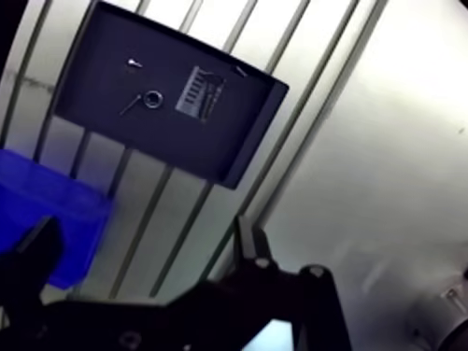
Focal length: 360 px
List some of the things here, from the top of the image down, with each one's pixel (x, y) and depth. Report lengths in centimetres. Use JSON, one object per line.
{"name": "small metal plate", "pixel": [202, 90], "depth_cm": 36.2}
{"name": "dark gray tray", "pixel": [163, 92], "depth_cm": 36.1}
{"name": "metal ring", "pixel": [152, 99], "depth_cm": 36.1}

